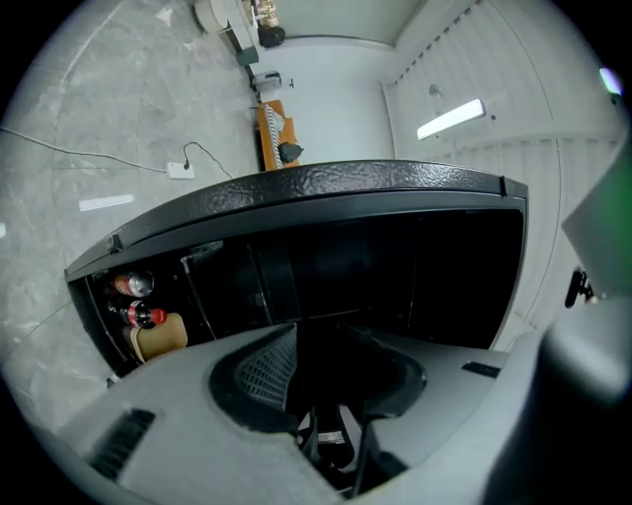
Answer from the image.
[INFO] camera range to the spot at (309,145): 2.45 meters
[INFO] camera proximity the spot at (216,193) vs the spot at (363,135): The spot at (216,193)
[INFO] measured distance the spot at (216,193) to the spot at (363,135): 3.42 meters
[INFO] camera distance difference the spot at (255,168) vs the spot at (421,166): 1.90 meters
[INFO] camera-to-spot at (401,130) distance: 2.23 meters
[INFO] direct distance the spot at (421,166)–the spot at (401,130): 3.61 meters
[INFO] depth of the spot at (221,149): 1.09 meters
